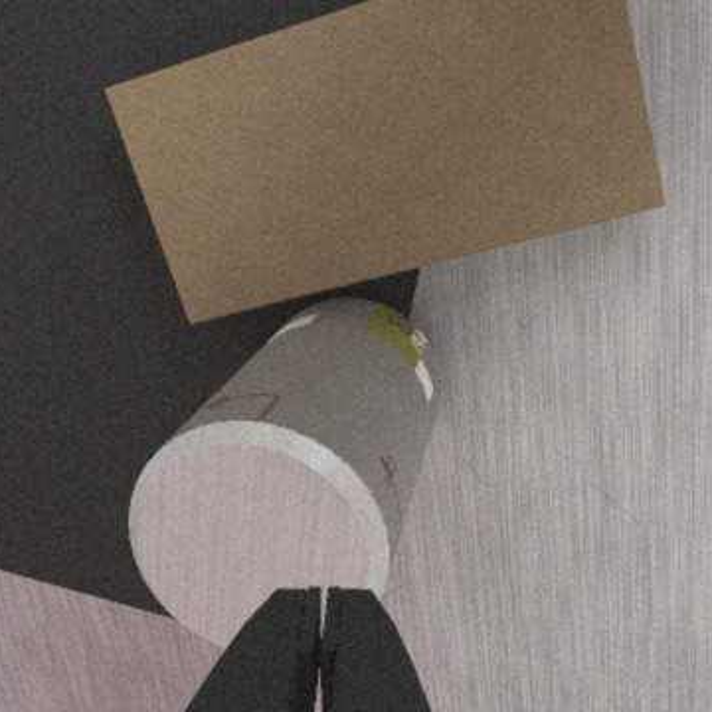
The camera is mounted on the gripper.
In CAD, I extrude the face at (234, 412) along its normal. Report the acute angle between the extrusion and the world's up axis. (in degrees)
89
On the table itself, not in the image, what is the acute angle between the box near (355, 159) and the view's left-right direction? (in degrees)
17
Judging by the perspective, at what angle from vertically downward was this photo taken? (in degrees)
22
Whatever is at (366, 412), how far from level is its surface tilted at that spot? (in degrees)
90
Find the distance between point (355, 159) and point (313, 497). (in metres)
0.117
